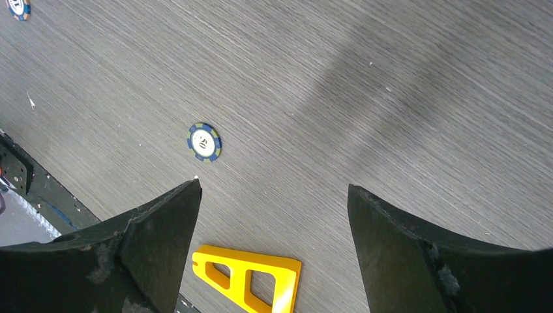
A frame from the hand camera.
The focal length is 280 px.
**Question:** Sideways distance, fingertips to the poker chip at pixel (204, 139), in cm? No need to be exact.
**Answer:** Left 7 centimeters

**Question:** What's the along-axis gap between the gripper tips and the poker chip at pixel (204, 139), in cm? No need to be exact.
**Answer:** About 11 centimeters

